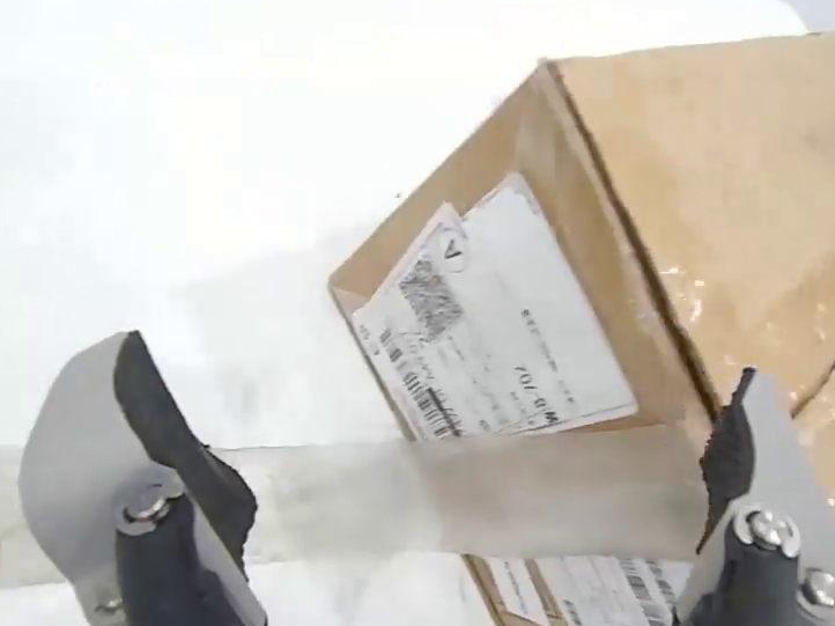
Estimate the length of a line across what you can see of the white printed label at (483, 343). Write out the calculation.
Actual size ~ 8.2 cm
Endpoints: (425, 226), (529, 434)
Apparent size = sqrt((529 - 425)**2 + (434 - 226)**2) = 233 px
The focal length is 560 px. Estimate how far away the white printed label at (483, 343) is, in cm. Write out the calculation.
Distance from the camera = focal length * actual size / apparent size = 560 * 8.2 / 233 = 19.7 cm
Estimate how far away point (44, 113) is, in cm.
21.7
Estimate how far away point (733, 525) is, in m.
0.084
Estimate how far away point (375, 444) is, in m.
0.256
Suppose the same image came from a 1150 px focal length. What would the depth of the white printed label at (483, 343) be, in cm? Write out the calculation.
Distance from the camera = focal length * actual size / apparent size = 1150 * 8.2 / 233 = 40.5 cm
